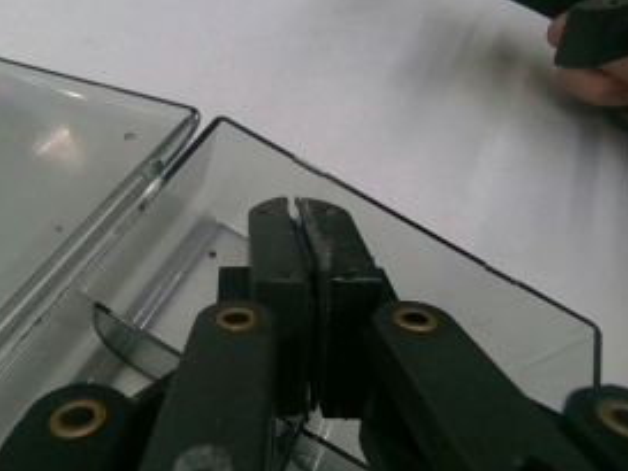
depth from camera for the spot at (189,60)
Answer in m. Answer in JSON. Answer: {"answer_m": 0.223}
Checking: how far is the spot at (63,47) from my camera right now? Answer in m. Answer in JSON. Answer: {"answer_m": 0.201}
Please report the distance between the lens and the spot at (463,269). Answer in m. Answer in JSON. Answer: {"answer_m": 0.150}
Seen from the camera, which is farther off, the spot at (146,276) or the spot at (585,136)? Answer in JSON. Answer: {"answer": "spot at (585,136)"}
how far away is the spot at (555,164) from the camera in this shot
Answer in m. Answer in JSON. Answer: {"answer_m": 0.272}
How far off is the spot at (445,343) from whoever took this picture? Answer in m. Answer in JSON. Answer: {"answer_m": 0.072}
